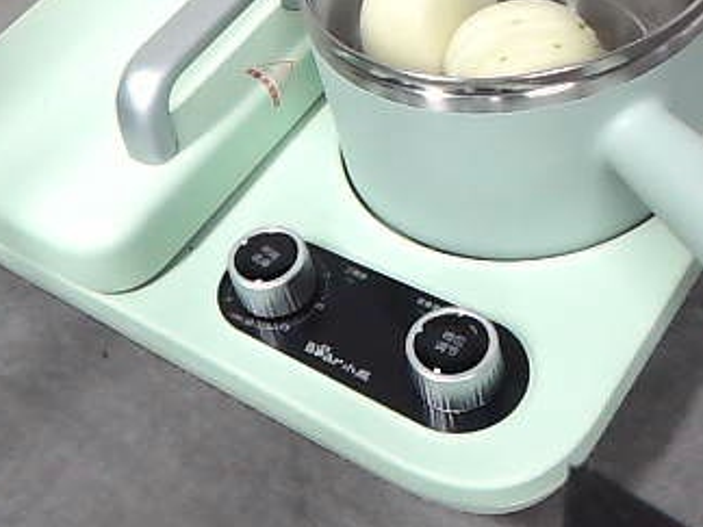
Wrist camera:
<question>What is the true 3D distance from point 165,502 to point 189,460? Give it in mm. Tell me briefly.</question>
<answer>My estimate is 21 millimeters.</answer>
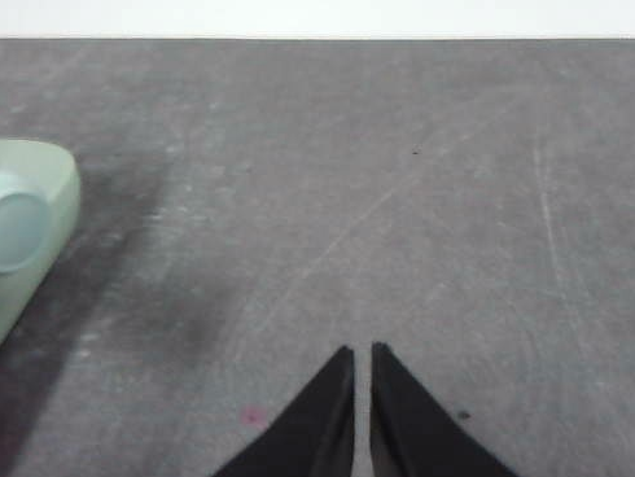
<question>What is the true 3D distance from point 255,392 to point 607,306? Give it in mm. Tell me briefly.</question>
<answer>My estimate is 187 millimeters.</answer>
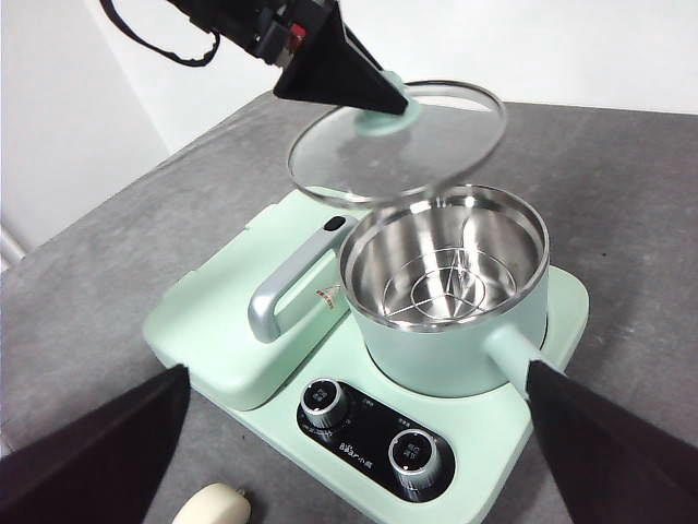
<question>What is the true 3D distance from point 9,331 to point 1,165? Give it in mm. Tell me briefly.</question>
<answer>My estimate is 843 millimeters.</answer>
